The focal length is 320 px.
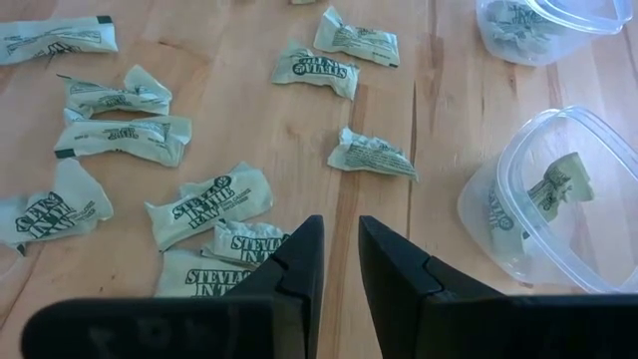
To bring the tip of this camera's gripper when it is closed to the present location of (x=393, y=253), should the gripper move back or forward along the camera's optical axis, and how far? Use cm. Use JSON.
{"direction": "back", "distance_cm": 3.0}

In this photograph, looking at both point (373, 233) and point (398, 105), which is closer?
point (373, 233)

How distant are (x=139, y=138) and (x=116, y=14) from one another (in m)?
0.086

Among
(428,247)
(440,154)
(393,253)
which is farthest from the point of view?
(440,154)

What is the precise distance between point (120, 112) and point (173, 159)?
3.7 centimetres

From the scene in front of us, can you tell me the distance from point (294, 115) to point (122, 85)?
0.095m

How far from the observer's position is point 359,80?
215mm

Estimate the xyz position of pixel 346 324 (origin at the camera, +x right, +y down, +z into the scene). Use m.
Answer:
(0.015, 0.074, 0.163)

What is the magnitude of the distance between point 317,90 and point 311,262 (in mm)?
151

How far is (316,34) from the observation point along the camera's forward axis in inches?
8.57

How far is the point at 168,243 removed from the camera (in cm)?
15.2

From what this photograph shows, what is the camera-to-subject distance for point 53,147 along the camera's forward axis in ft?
0.510

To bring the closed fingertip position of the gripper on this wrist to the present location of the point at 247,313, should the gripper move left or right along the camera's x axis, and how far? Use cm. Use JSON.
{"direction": "left", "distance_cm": 1.8}

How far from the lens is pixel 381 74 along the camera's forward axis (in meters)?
0.221

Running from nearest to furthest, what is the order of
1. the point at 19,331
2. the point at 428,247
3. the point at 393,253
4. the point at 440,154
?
1. the point at 393,253
2. the point at 19,331
3. the point at 428,247
4. the point at 440,154

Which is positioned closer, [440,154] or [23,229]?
[23,229]

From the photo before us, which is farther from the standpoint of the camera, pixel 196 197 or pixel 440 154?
pixel 440 154

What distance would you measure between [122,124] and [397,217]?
0.152 meters

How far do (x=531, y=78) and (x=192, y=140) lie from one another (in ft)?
0.855

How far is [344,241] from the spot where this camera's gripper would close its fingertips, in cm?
7.0

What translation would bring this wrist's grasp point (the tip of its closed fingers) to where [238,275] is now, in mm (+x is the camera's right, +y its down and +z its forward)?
(-47, 27, 41)

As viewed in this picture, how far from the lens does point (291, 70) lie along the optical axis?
7.72 inches

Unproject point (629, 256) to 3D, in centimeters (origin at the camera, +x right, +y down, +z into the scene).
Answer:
(21.7, 5.5, 22.3)

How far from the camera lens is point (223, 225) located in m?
0.157

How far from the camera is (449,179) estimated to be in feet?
0.679

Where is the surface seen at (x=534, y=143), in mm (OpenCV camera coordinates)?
(113, -18, 167)

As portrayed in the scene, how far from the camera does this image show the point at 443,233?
0.634 feet
